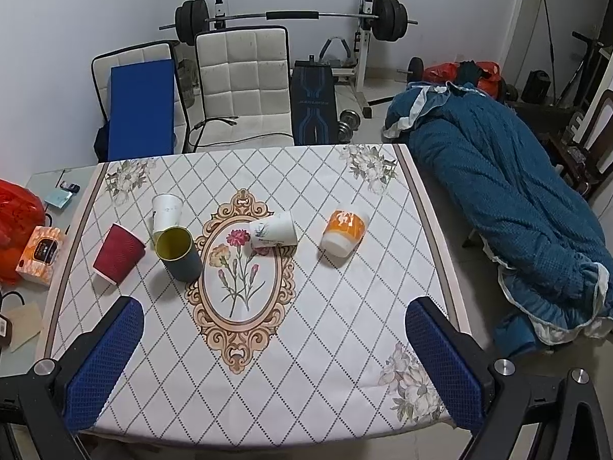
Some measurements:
(1) Seen from the camera, does reaching the red ribbed paper cup near (x=121, y=249) from its left put the hand between the orange-and-white cup near (x=348, y=222) and the red ribbed paper cup near (x=121, y=249)?
Solution: No
(2) Scanning the image like a line of English text, which would you come to first, the red ribbed paper cup near (x=121, y=249) or the orange-and-white cup near (x=348, y=222)?
Solution: The red ribbed paper cup
